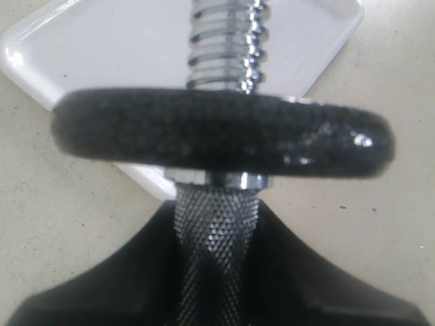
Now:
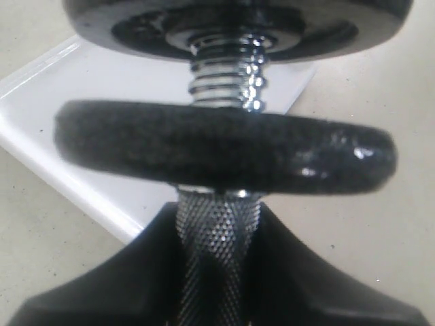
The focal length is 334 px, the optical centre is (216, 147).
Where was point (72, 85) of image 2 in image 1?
[95, 28]
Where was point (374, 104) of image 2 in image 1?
[424, 60]
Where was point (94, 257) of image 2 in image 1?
[122, 209]
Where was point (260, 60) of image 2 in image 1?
moved
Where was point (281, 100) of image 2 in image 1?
[321, 51]
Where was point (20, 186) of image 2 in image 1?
[44, 133]
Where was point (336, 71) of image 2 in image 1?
[384, 21]
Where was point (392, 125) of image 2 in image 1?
out of view
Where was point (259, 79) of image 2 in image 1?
moved
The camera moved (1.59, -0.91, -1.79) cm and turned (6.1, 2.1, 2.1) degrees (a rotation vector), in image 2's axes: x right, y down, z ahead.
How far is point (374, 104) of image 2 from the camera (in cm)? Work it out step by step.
In image 1: (424, 60)
Lens distortion: small
Corrected for the turn = (424, 60) rotated by (-6.1, -2.1, -2.1) degrees = (400, 92)
Disparity in x = 400 - 374 = 26 px
Pixels from centre = 400 - 216 = 184 px
Depth = (focal length * move right - pixels from centre * move ahead) / disparity = (334 * 1.59 - 184 * (-1.79)) / 26 = (531.06 - (-329.36)) / 26 = 860.42 / 26 = 33.1 cm
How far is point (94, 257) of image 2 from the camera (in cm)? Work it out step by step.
In image 1: (122, 209)
Lens distortion: small
Corrected for the turn = (122, 209) rotated by (-6.1, -2.1, -2.1) degrees = (109, 251)
Disparity in x = 109 - 94 = 15 px
Pixels from centre = 109 - 216 = -107 px
Depth = (focal length * move right - pixels from centre * move ahead) / disparity = (334 * 1.59 - (-107) * (-1.79)) / 15 = (531.06 - 191.53) / 15 = 339.53 / 15 = 22.6 cm
